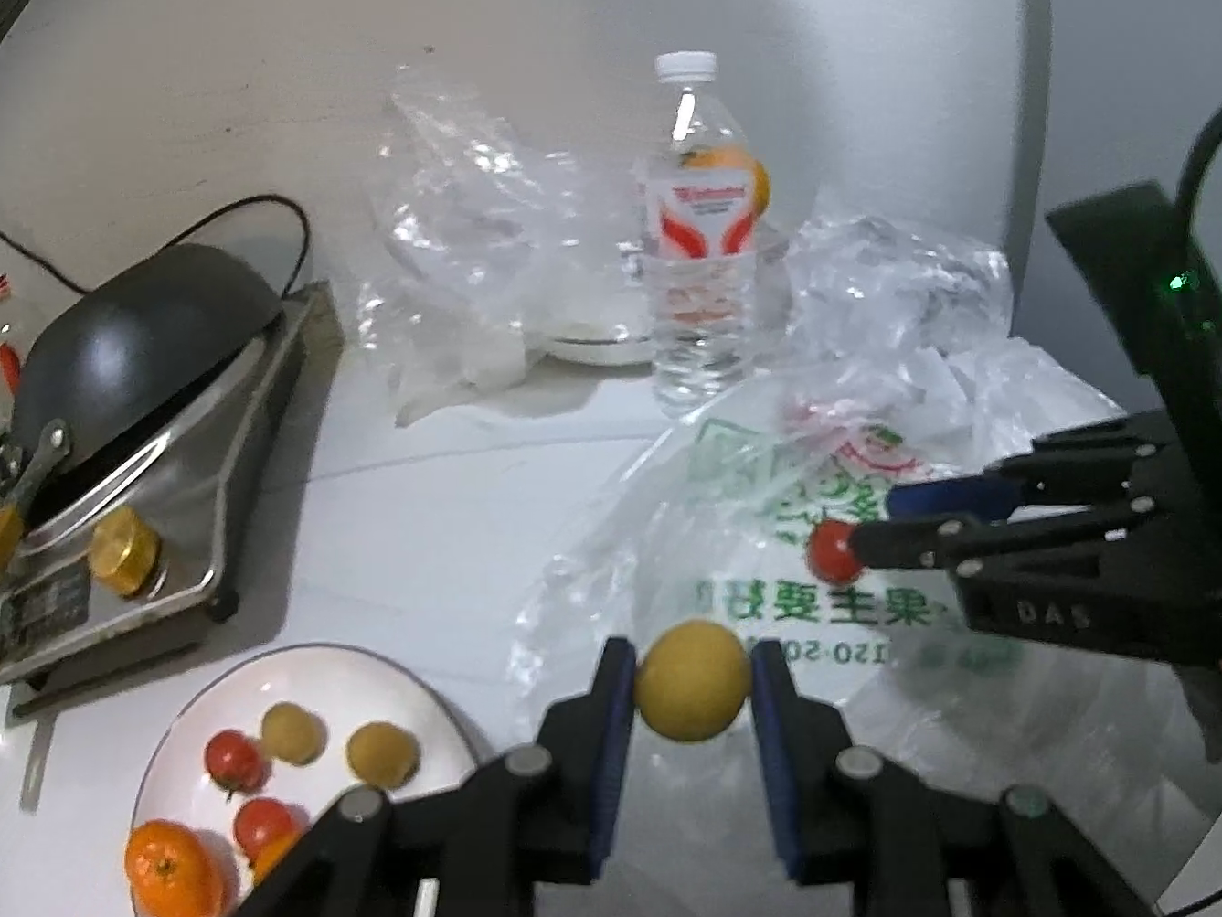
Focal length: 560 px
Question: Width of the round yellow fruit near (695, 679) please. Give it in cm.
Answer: 2.2

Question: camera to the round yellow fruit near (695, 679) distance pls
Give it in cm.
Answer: 10.8

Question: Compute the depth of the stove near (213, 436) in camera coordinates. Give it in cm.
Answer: 23.3

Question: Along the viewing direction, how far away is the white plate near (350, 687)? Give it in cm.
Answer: 18.6

